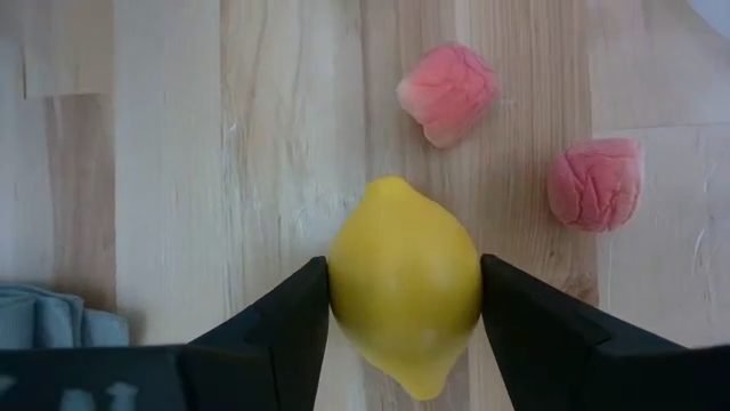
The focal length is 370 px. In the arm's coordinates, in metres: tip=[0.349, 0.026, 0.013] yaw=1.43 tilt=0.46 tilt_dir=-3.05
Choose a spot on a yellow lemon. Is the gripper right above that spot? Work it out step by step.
Yellow lemon: pixel (406, 280)
Going straight down, the gripper lands at: (402, 274)
Gap right in the image: about 0.002 m
Gap up in the image: about 0.000 m
Image right, in the arm's axes = (cos(yaw), sin(yaw)) = (cos(1.43), sin(1.43)) = (0.140, 0.990)
Image up, in the arm's axes = (-sin(yaw), cos(yaw)) = (-0.990, 0.140)
Move = gap right * image right + gap up * image up = 0.002 * (0.140, 0.990) + 0.000 * (-0.990, 0.140) = (0.000, 0.002) m
Goal = tip + move = (0.349, 0.026) + (0.000, 0.002) = (0.349, 0.028) m
Distance to move = sqrt(0.000^2 + 0.002^2) = 0.002 m
Lined up (within 0.02 m)? 0.002 < 0.02, so yes
